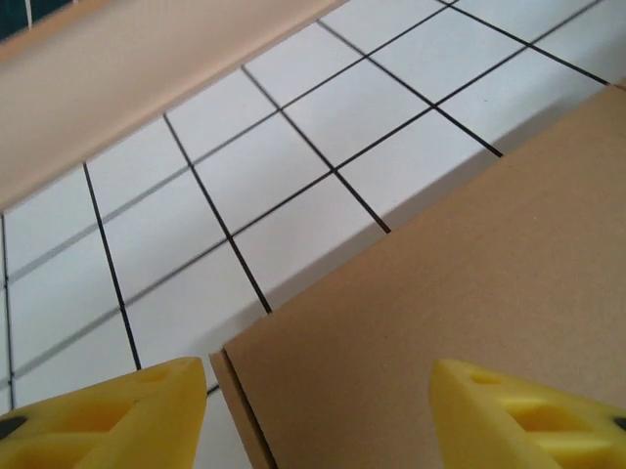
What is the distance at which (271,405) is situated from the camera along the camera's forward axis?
0.600 ft

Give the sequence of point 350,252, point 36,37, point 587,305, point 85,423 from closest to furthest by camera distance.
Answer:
point 85,423, point 587,305, point 350,252, point 36,37

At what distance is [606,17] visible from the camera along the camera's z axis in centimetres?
31.7

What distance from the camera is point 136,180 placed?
0.373 m

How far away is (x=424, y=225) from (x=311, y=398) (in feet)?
0.347

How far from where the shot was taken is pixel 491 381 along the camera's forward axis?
0.078 meters

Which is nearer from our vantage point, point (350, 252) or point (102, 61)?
point (350, 252)

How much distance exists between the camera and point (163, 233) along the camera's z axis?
1.081 ft

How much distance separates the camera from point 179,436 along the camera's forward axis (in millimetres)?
79

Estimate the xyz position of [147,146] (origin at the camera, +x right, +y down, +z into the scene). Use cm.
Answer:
(-16.9, -9.4, 39.7)

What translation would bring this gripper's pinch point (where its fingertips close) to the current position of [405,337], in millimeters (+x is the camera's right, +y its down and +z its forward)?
(43, 14, 89)

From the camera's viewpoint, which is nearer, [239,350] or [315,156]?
[239,350]

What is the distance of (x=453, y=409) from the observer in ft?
0.263

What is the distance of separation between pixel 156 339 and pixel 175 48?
0.312 meters

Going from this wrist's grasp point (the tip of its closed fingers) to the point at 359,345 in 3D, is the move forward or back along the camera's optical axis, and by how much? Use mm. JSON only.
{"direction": "forward", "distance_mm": 93}

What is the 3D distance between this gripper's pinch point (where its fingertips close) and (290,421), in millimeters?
98

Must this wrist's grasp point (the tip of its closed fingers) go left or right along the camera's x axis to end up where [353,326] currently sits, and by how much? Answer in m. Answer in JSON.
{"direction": "right", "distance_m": 0.020}

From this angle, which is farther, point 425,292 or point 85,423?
point 425,292

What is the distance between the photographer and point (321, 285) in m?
0.207

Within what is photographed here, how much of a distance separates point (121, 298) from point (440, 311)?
0.245m

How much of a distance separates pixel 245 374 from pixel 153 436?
0.434 feet

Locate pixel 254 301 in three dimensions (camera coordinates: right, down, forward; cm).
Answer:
(-4.0, 4.6, 27.2)

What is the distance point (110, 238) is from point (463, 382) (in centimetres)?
34.1

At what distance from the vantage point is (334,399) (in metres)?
0.177

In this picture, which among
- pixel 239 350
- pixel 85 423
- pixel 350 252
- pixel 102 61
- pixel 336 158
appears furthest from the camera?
pixel 102 61

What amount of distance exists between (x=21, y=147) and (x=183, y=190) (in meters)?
0.208

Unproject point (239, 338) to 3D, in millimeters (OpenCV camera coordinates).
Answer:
(-38, 54, 204)
